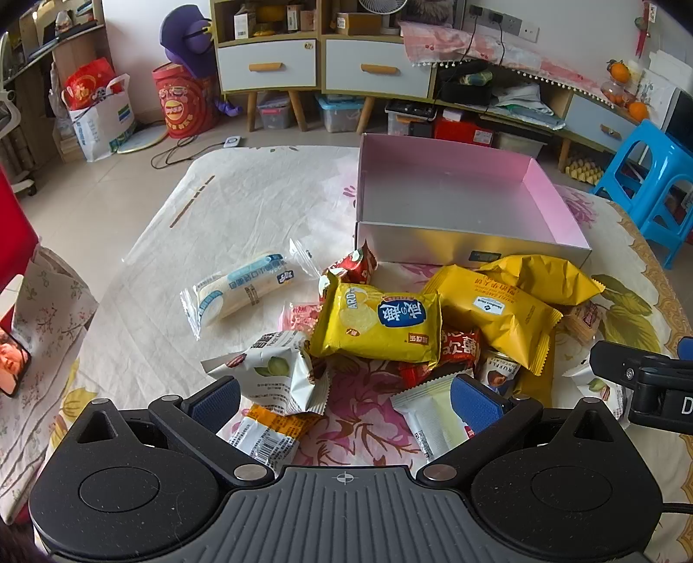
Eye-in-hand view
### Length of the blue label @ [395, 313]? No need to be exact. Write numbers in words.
three centimetres

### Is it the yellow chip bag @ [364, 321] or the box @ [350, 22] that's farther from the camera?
the box

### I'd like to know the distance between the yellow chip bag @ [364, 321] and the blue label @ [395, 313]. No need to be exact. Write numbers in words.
two centimetres

